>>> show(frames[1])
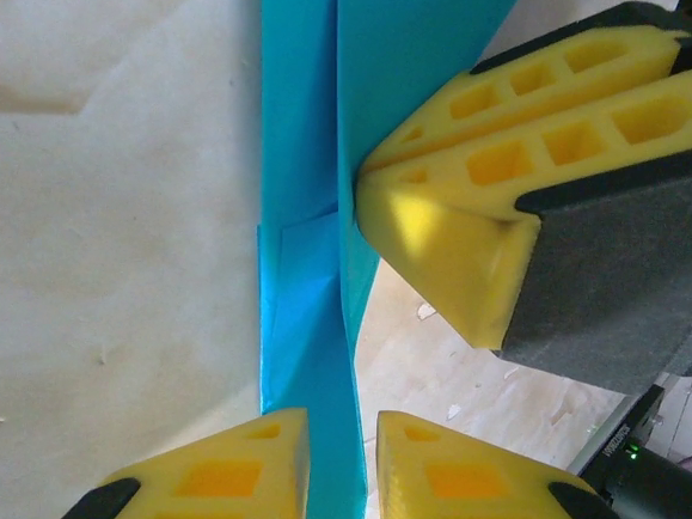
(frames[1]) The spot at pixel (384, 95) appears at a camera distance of 9.7 centimetres.
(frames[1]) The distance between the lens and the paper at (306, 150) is 9.1 centimetres.
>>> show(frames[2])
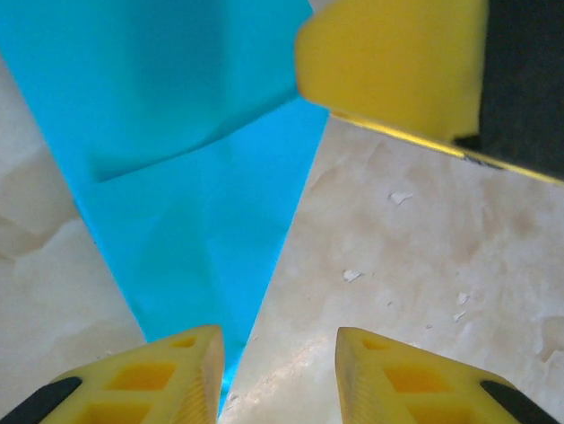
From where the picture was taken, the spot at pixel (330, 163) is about 17.0 centimetres away.
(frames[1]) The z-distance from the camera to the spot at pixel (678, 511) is 34.2 centimetres.
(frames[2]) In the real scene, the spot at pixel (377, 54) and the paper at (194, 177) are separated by 9.1 centimetres, point to point.
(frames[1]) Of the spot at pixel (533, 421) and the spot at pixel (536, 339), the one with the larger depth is the spot at pixel (533, 421).
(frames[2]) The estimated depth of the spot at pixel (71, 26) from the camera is 11.8 centimetres.
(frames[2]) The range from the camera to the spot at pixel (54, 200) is 11.4 centimetres.
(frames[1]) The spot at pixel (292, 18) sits 8.0 centimetres from the camera.
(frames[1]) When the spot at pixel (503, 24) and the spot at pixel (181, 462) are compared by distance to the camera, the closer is the spot at pixel (181, 462).
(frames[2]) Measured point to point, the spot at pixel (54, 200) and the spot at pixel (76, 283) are 2.8 centimetres apart.
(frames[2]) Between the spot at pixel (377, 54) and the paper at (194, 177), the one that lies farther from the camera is the paper at (194, 177).
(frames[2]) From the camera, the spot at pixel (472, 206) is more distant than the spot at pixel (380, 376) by 15.3 centimetres.
